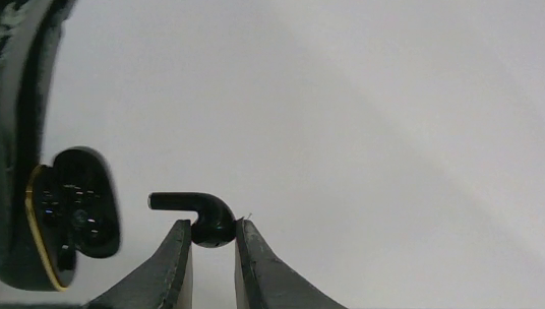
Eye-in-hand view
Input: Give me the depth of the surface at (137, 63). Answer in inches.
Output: The depth is 20.7 in.
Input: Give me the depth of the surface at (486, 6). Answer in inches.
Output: The depth is 20.1 in.
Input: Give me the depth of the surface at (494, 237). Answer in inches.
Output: The depth is 19.6 in.
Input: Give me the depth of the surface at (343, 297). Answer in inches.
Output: The depth is 19.8 in.
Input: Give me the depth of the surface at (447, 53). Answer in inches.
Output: The depth is 20.0 in.
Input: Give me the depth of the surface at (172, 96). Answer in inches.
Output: The depth is 20.6 in.
